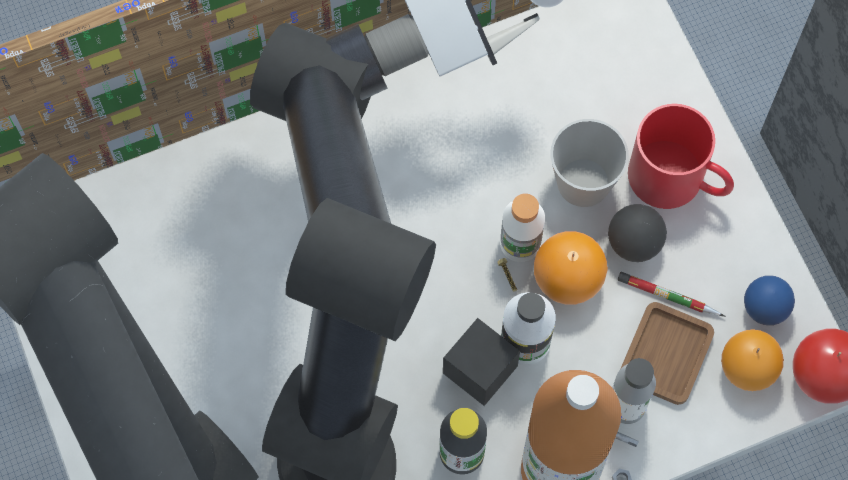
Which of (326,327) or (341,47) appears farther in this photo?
(341,47)

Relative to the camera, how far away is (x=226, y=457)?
1852mm

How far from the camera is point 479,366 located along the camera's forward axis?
6.498 feet

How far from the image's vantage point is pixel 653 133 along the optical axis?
83.12 inches

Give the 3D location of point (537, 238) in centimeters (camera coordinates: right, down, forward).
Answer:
(12.8, -0.2, 203.5)

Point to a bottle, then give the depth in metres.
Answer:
(571,428), 1.745 metres

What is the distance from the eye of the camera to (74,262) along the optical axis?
1.44 meters

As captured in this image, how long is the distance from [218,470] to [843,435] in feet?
4.28

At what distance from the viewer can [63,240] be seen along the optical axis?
1427mm

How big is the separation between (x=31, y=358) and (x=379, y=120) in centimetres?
49.2

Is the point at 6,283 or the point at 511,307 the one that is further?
the point at 511,307

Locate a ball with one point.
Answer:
(637,233)

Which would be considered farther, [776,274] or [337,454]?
[776,274]

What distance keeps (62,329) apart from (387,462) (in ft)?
2.02

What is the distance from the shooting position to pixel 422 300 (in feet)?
6.80

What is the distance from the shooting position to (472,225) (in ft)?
6.91

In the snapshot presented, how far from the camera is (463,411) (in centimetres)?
189.2

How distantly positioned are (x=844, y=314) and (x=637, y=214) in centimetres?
97.0

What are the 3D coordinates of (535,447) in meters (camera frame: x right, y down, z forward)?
(0.113, 0.210, 1.827)
